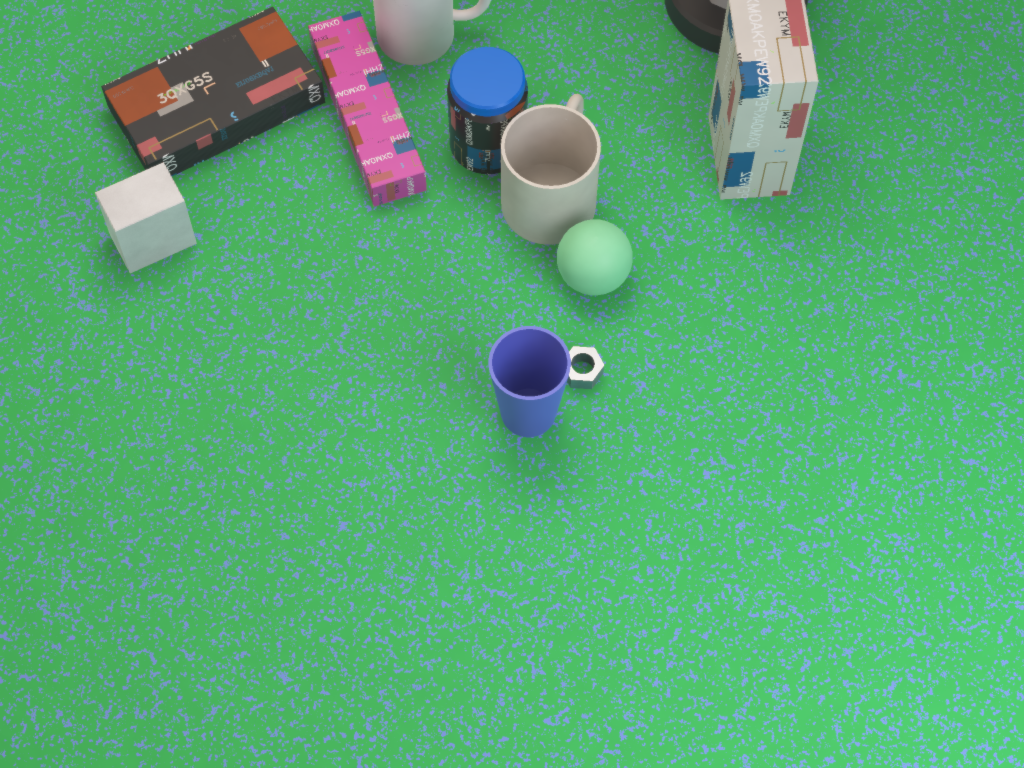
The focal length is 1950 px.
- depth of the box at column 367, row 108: 1.78 m
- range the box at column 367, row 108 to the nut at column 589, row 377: 0.33 m
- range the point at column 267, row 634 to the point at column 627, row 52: 0.65 m
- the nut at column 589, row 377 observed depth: 1.68 m
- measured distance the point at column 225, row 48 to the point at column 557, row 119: 0.33 m
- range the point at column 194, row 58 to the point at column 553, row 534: 0.56 m
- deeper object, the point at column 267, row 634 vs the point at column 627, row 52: The point at column 627, row 52
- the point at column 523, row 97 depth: 1.72 m
